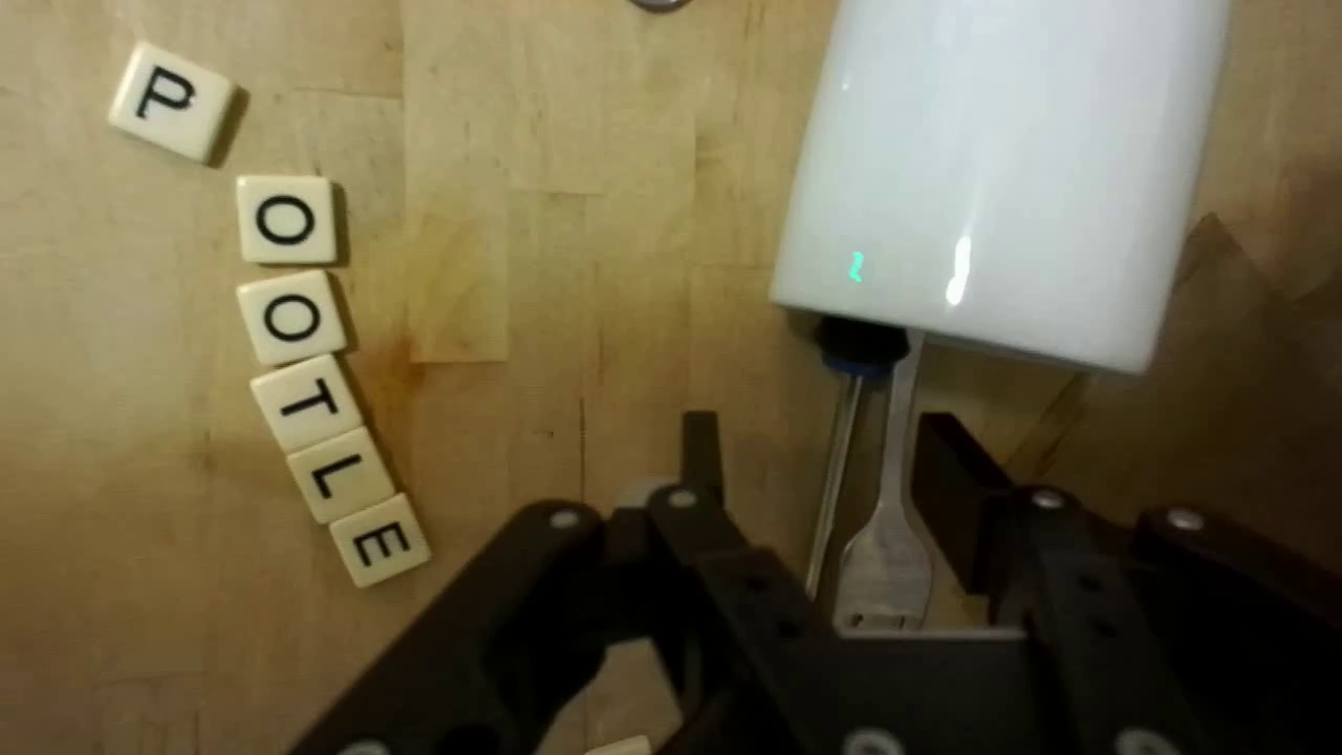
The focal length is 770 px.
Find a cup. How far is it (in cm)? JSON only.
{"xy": [997, 178], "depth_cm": 14.3}
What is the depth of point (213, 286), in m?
0.169
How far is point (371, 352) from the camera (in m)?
0.181
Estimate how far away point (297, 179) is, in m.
0.167
